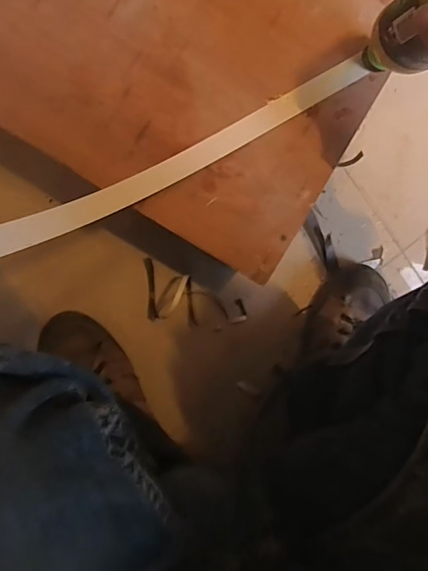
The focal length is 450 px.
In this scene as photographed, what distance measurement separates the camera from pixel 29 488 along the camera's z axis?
158mm

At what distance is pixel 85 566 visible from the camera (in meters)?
0.18

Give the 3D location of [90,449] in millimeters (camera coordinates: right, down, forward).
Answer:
(-49, 62, 190)

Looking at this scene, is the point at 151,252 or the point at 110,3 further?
the point at 151,252

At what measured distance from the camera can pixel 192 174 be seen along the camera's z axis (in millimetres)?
412

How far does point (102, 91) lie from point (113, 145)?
0.166ft

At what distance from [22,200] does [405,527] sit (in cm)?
45.3

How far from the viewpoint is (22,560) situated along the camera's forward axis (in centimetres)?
15.5

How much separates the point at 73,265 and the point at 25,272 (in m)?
0.06

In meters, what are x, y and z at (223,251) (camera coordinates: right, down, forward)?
(0.008, -0.035, 0.432)

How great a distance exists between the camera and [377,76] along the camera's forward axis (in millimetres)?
425

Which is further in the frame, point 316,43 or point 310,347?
point 310,347

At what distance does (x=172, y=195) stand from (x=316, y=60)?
0.19 m

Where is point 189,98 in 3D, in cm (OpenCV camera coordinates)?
(-2.3, -17.6, 40.0)

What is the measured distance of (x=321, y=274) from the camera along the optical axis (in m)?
0.58

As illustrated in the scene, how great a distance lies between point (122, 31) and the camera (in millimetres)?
379

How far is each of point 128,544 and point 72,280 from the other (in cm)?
37.8

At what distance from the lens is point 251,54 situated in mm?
399

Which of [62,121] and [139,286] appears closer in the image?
[62,121]

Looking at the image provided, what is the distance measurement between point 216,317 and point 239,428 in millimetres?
138

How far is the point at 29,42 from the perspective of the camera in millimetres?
367
